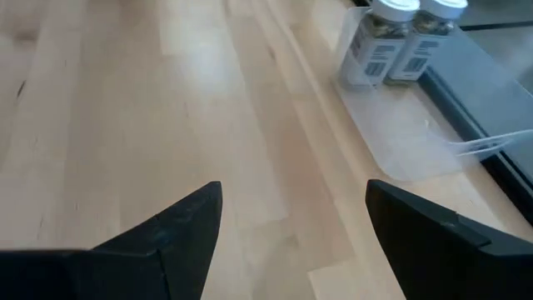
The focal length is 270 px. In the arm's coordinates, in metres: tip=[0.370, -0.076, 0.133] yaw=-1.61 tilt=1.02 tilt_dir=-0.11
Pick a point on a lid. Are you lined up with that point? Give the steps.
Lid: at (398, 13)
Going straight down, the gripper lands at: (258, 277)
Gap right in the image ≈ 0.119 m
Gap up in the image ≈ 0.213 m
Image right, in the arm's axes = (cos(yaw), sin(yaw)) = (cos(-1.61), sin(-1.61)) = (-0.039, -0.999)
Image up, in the arm's axes = (-sin(yaw), cos(yaw)) = (0.999, -0.039)
Move = gap right * image right + gap up * image up = 0.119 * (-0.039, -0.999) + 0.213 * (0.999, -0.039) = (0.208, -0.127) m
New position = tip + move = (0.370, -0.076) + (0.208, -0.127) = (0.578, -0.203) m
Distance to move = sqrt(0.208^2 + (-0.127)^2) = 0.244 m
Lined up (within 0.02 m)? 0.244 >= 0.02, so no
